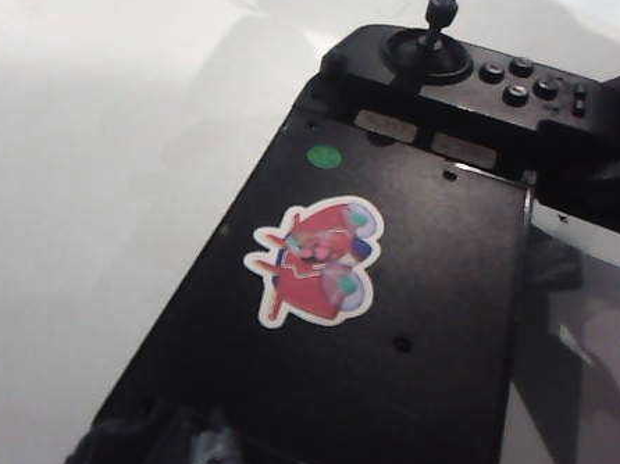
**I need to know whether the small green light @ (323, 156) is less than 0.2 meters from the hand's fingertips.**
Yep.

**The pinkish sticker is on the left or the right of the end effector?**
Right.

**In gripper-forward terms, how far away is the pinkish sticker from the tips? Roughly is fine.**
0.07 meters.

